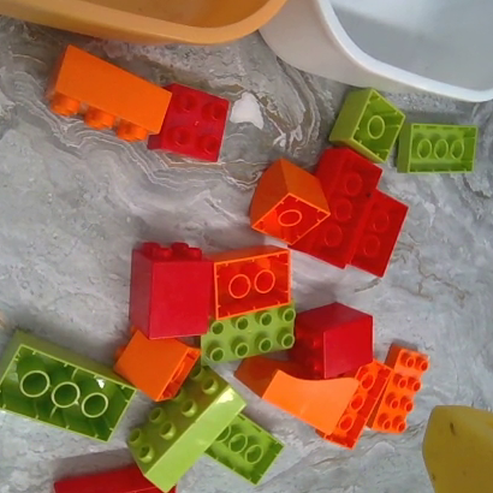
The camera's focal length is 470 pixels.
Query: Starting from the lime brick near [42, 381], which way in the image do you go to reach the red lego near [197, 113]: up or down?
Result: up
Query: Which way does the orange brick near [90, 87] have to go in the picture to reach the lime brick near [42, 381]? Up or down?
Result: down
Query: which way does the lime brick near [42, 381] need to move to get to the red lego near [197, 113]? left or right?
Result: right
